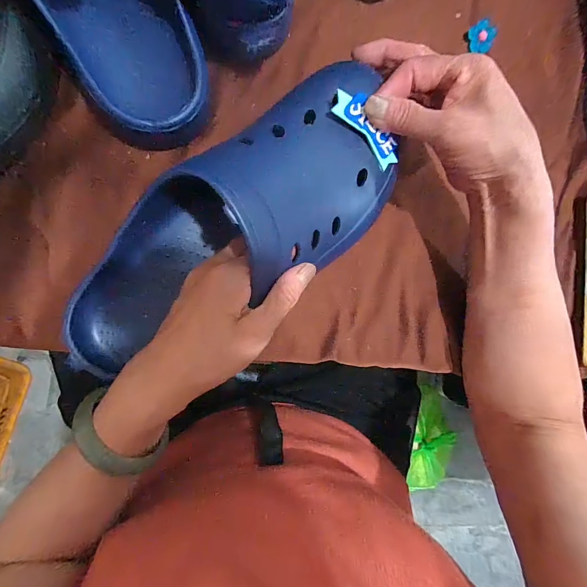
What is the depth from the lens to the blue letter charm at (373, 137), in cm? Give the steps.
Opposite edges: (336, 91), (398, 161)
Real size across the view ≈ 6.6 cm
Size in pixels = sqrt((398 - 336)^2 + (161 - 91)^2) = 94 px
Focal length ≈ 330 px
Distance = focal length * real size / size in pixels = 330 * 6.6 / 94 = 23.2 cm
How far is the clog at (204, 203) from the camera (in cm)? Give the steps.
Opposite edges: (69, 359), (395, 142)
Real size across the view ≈ 26.5 cm
Size in pixels = sqrt((395 - 69)^2 + (359 - 142)^2) = 392 px
Distance = focal length * real size / size in pixels = 330 * 26.5 / 392 = 22.3 cm
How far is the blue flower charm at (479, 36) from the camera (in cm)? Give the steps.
Opposite edges: (484, 18), (484, 54)
Real size across the view ≈ 3.3 cm
Size in pixels = 54 - 18 = 36 px
Distance = focal length * real size / size in pixels = 330 * 3.3 / 36 = 30.2 cm
